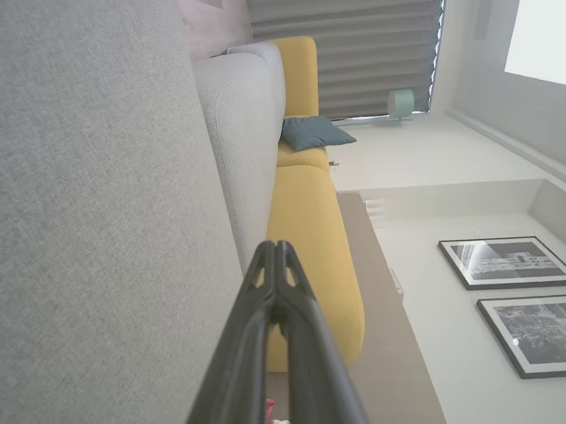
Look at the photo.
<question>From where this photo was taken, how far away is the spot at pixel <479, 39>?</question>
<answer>~3.04 m</answer>
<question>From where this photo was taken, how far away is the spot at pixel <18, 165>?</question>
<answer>~0.13 m</answer>
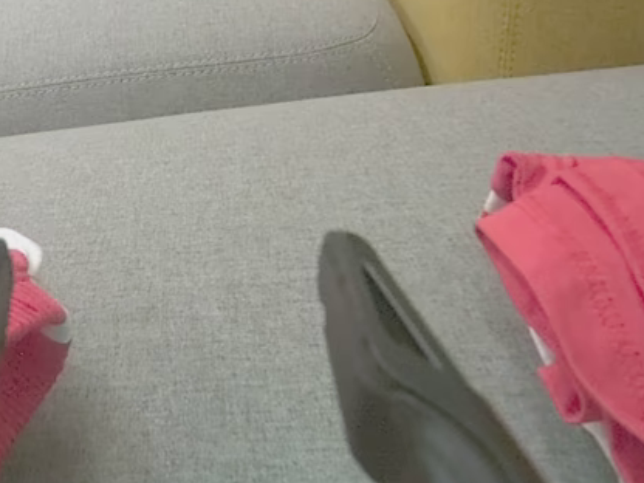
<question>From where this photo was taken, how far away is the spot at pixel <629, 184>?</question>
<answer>~0.22 m</answer>
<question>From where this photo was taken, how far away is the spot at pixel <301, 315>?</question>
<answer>~0.25 m</answer>
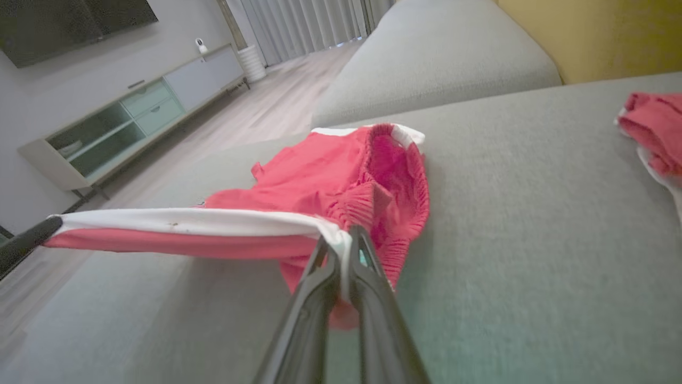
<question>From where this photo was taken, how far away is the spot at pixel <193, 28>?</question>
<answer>~2.68 m</answer>
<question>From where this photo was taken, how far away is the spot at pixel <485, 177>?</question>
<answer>~0.24 m</answer>
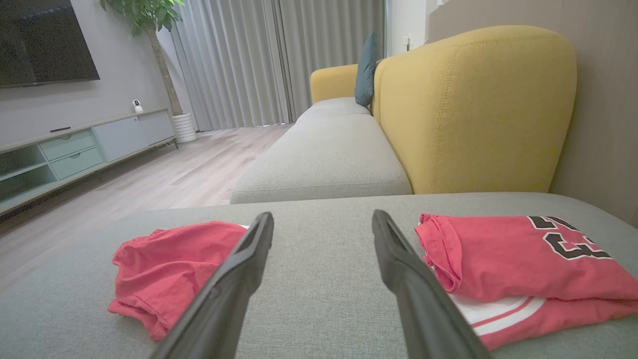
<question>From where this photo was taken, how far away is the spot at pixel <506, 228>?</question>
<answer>~0.30 m</answer>
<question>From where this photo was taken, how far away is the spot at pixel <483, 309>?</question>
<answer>~0.24 m</answer>
